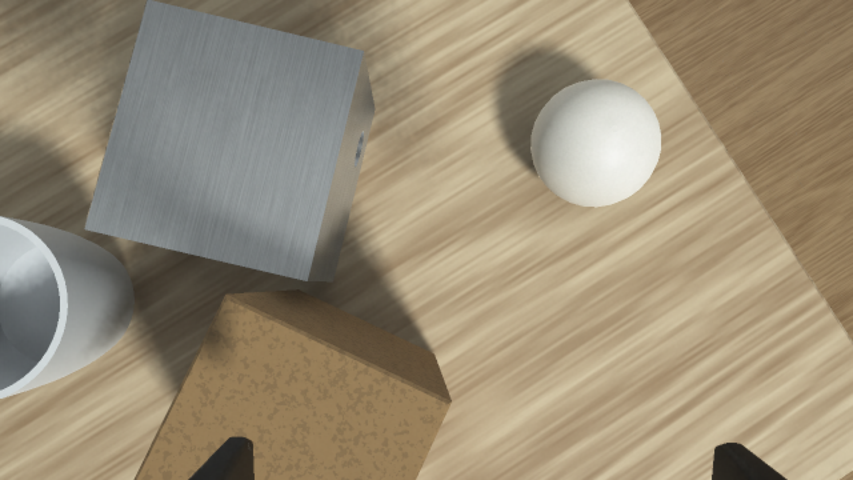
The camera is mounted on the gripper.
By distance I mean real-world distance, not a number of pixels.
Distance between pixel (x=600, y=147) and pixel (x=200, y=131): 12.1 cm
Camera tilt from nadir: 4 deg
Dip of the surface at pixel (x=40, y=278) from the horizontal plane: 0 deg
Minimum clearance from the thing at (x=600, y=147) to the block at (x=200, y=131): 5.8 cm
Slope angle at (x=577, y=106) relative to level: 39 deg
